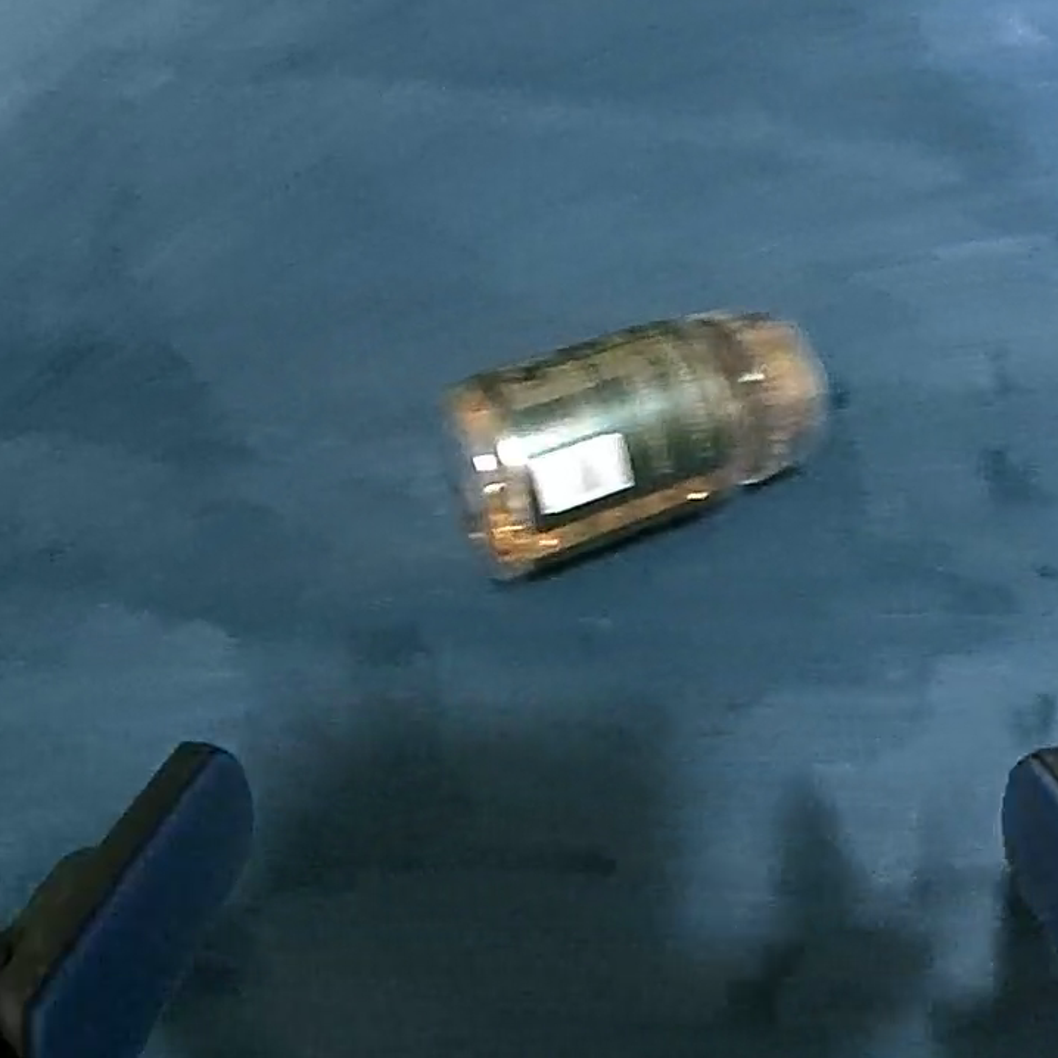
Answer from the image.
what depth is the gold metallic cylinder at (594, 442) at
18.8 cm.
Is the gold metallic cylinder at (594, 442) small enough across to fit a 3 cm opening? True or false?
False.
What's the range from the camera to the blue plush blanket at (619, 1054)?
17.0 cm.
